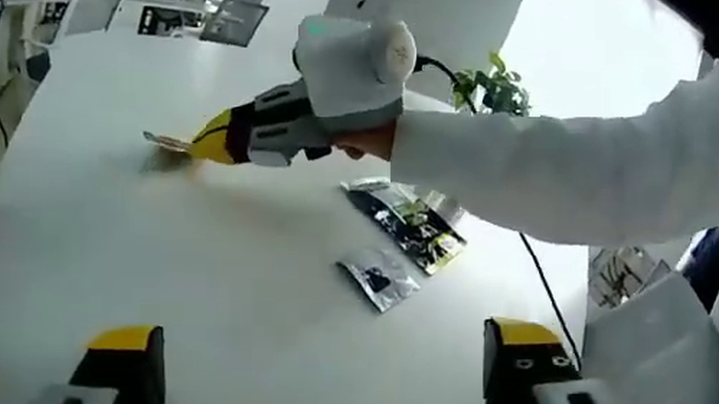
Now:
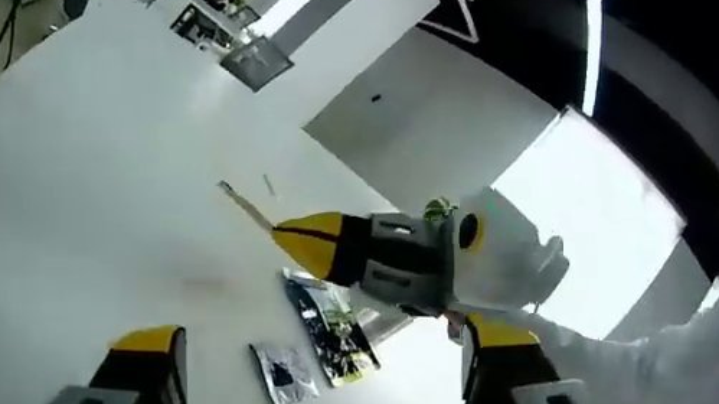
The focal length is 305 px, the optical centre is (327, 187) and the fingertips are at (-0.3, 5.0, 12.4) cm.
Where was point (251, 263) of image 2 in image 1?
[309, 190]
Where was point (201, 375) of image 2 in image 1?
[298, 308]
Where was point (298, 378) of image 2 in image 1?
[395, 277]
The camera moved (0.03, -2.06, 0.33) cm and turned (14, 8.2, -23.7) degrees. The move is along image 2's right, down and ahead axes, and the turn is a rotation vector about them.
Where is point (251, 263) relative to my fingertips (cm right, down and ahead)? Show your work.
Match in image 1: (309, 190)
Lens distortion: too large to triangulate
Depth ≈ 33.2 cm
Right of the camera ≈ -8.6 cm
Down from the camera ≈ 8.6 cm
From the fingertips = (right, down, depth) − fingertips = (-8.6, 8.6, 33.2) − (-0.3, 5.0, 12.4) = (-8.3, 3.6, 20.8) cm
Is that point where the fingertips would close? no
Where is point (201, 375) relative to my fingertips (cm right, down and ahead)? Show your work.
Match in image 1: (298, 308)
Lens distortion: too large to triangulate
Depth ≈ 17.6 cm
Right of the camera ≈ -9.1 cm
Down from the camera ≈ 13.6 cm
From the fingertips = (right, down, depth) − fingertips = (-9.1, 13.6, 17.6) − (-0.3, 5.0, 12.4) = (-8.8, 8.6, 5.2) cm
Is that point where the fingertips would close? no
